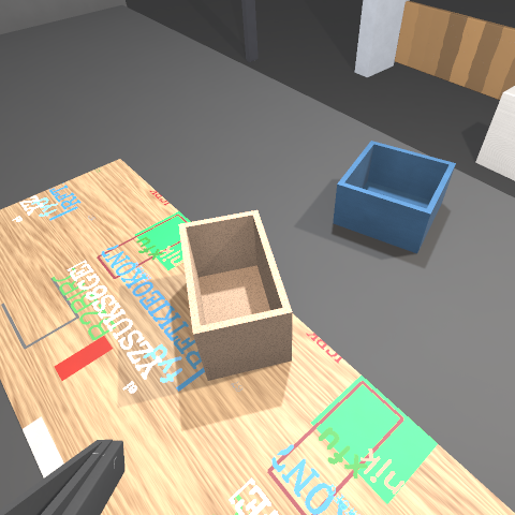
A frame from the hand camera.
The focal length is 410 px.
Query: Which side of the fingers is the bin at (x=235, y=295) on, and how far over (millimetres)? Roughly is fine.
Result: Left by 52 millimetres.
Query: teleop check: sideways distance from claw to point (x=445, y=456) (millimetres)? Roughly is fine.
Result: Right by 129 millimetres.
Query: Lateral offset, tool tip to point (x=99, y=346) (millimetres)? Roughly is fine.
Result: Left by 186 millimetres.
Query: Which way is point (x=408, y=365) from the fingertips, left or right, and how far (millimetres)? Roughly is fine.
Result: Right by 117 millimetres.
